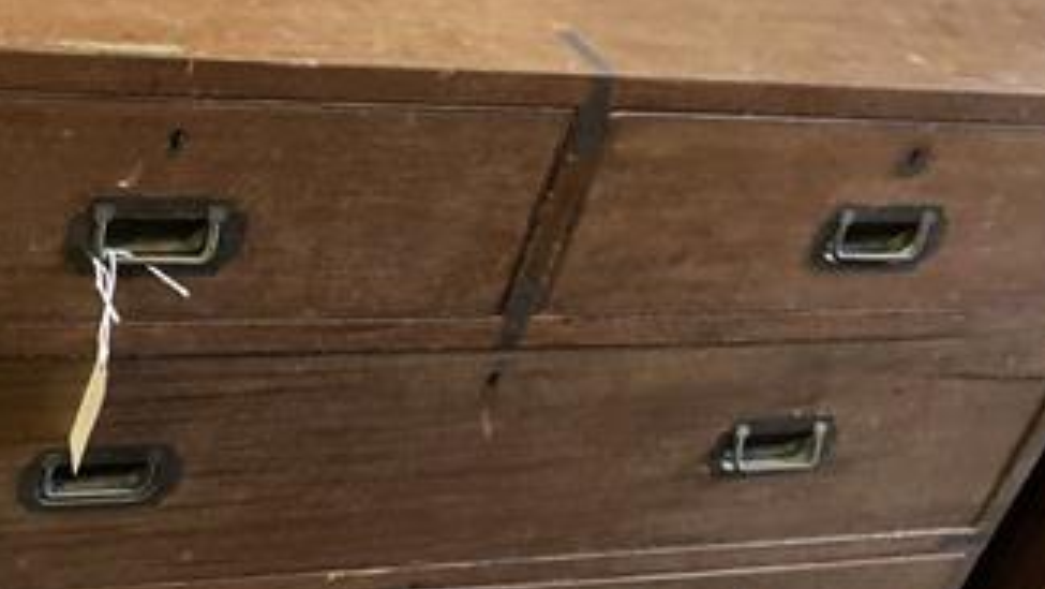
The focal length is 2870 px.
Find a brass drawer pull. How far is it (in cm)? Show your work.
Pixel: (155, 233)
Edges: (65, 233), (242, 230)
Span in the image = sqrt((242 - 65)^2 + (233 - 230)^2) = 177 px
Physical span ≈ 10.9 cm
Distance = focal length * physical span / span in the image = 2870 * 10.9 / 177 = 176.7 cm
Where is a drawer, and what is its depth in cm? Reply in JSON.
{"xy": [332, 468], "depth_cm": 195.6}
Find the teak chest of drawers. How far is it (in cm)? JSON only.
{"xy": [313, 471], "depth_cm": 195.2}
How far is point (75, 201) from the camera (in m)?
1.730
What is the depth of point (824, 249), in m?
1.979
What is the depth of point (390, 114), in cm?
176.9
